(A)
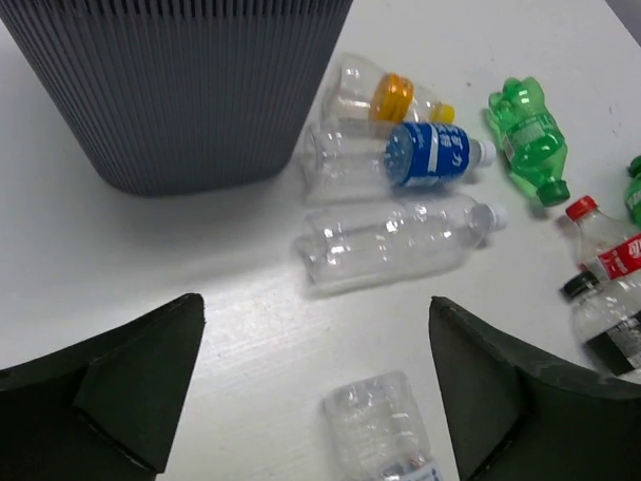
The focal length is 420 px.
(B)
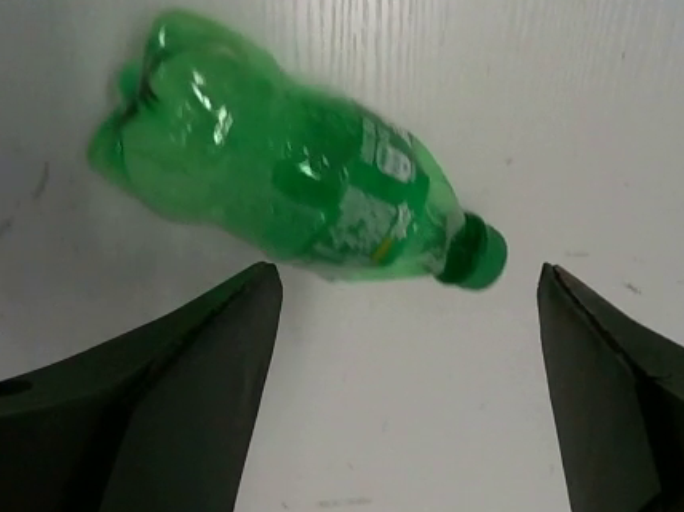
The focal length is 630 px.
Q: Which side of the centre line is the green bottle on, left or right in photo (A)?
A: right
